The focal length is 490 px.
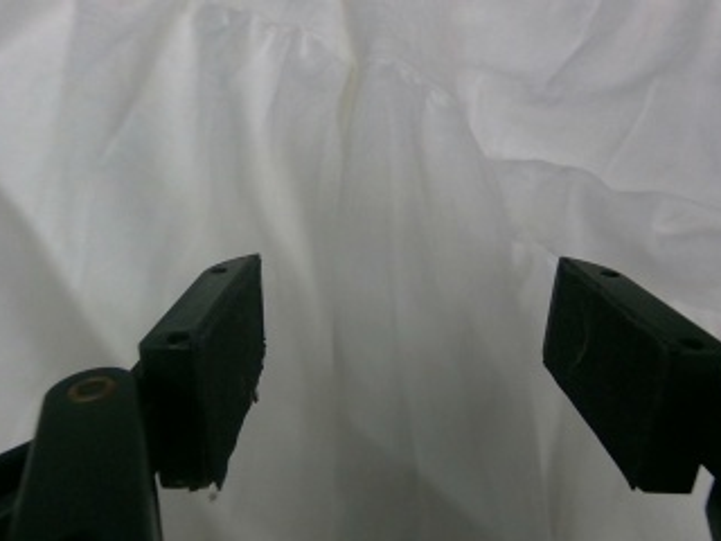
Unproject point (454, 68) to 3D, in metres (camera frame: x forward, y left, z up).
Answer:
(0.210, -0.040, 0.087)

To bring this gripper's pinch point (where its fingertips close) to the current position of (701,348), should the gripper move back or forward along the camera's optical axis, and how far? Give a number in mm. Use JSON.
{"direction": "back", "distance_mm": 43}

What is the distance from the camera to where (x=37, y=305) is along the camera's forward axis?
0.156 meters

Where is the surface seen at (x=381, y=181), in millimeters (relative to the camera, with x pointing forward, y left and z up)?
(181, -8, 33)

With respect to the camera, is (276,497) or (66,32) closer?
(276,497)

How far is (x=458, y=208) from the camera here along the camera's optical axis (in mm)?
179

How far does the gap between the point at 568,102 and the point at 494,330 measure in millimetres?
113

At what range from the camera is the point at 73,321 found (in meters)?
0.155

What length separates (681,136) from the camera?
20.8 centimetres

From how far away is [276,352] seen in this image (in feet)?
0.515

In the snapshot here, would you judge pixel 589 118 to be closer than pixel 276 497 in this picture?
No

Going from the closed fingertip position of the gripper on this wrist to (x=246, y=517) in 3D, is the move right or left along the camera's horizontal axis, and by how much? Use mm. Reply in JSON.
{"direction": "left", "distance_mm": 41}

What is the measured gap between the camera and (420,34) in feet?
0.710

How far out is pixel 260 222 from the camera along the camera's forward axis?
17.1 cm

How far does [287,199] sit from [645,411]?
131 millimetres

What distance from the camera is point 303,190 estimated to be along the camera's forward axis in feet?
0.577

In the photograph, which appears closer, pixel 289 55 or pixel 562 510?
pixel 562 510

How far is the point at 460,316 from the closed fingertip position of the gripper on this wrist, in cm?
5.6

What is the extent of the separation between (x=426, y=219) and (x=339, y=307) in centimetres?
4.6

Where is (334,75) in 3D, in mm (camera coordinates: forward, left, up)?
(201, 11, 80)

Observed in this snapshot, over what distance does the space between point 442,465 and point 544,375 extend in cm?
4.3

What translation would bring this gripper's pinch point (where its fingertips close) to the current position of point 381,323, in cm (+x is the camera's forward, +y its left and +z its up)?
(4.6, 0.1, -1.1)

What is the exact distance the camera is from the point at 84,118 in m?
0.181

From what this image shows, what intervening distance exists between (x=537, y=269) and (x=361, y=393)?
0.249 ft

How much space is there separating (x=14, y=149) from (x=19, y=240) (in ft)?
0.117
